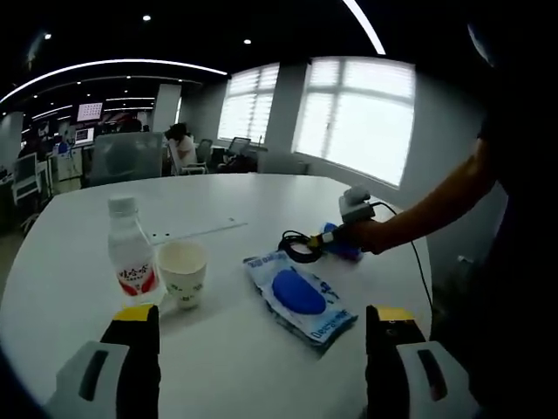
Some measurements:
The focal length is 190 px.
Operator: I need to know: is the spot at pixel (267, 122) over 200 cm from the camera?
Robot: Yes
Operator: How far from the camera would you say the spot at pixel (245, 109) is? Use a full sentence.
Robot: Measured from the camera, the spot at pixel (245, 109) is 331.0 cm away.
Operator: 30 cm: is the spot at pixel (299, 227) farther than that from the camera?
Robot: Yes
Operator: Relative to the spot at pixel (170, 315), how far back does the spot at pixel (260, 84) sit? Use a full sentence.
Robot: From the camera, the spot at pixel (260, 84) is more distant than the spot at pixel (170, 315) by 265.8 cm.
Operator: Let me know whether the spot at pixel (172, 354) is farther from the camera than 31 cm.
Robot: No
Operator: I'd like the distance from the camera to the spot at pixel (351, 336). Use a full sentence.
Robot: The estimated depth of the spot at pixel (351, 336) from the camera is 22.3 cm.
